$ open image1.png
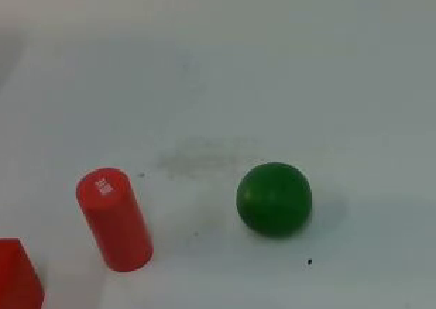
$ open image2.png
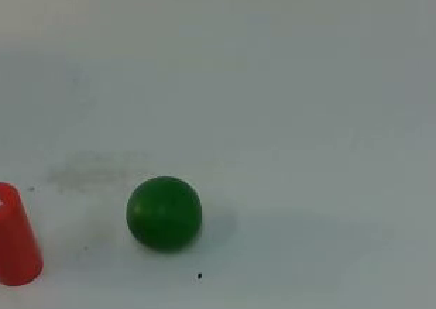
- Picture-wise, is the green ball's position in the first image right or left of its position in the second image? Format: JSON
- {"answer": "right"}
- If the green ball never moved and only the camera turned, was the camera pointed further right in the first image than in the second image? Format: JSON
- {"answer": "no"}
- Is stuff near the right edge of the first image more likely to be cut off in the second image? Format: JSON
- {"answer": "no"}
